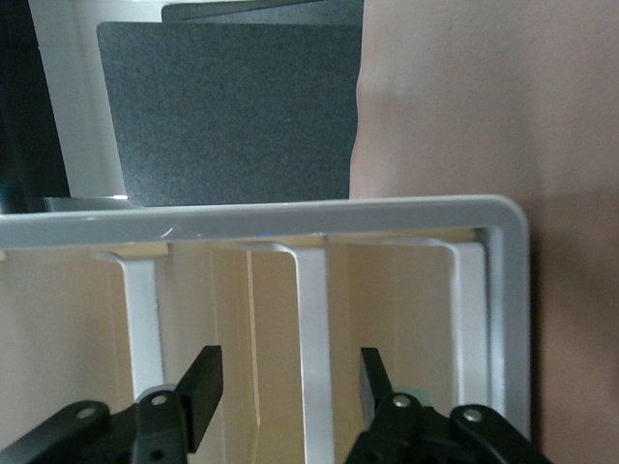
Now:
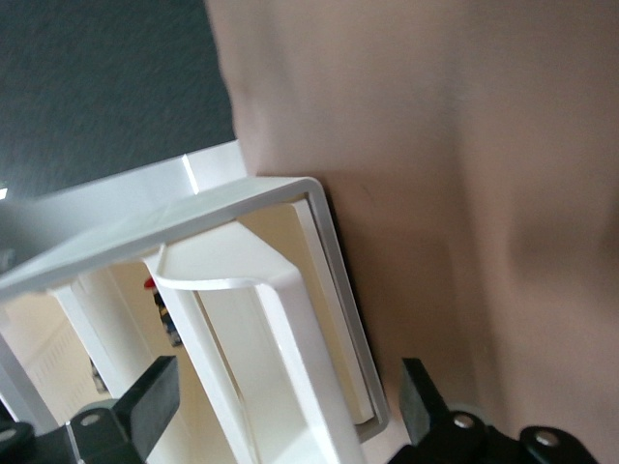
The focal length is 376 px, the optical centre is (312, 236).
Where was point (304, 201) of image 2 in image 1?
[476, 246]
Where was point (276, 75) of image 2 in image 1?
[464, 33]
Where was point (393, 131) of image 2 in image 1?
out of view
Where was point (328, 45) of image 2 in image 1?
out of view
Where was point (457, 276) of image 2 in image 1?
out of view
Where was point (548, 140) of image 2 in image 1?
out of view
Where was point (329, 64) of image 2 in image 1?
out of view
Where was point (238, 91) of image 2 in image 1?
[373, 105]
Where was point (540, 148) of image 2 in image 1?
out of view
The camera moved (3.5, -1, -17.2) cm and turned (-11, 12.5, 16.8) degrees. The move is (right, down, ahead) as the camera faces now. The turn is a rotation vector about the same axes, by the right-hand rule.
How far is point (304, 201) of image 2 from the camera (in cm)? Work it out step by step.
In image 1: (476, 246)
Lens distortion: small
Corrected for the turn = (476, 246) rotated by (11, -12.5, -16.8) degrees = (375, 141)
Parallax in x = 375 - 304 = 71 px
Pixels from centre = 375 - 312 = 63 px
Depth = (focal length × move right - pixels from centre × move ahead) / parallax = (376 × 3.5 - 63 × (-17.2)) / 71 = (1316 - (-1083.6)) / 71 = 2399.6 / 71 = 33.8 cm
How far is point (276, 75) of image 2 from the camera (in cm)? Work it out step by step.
In image 1: (464, 33)
Lens distortion: small
Corrected for the turn = (464, 33) rotated by (11, -12.5, -16.8) degrees = (310, -87)
Parallax in y = -87 - 75 = -162 px
Pixels from centre = -87 - 236 = -323 px
Depth = (focal length × move down - pixels from centre × move ahead) / parallax = (376 × (-1) - (-323) × (-17.2)) / (-162) = (-376 - 5555.6) / (-162) = -5931.6 / (-162) = 36.6 cm
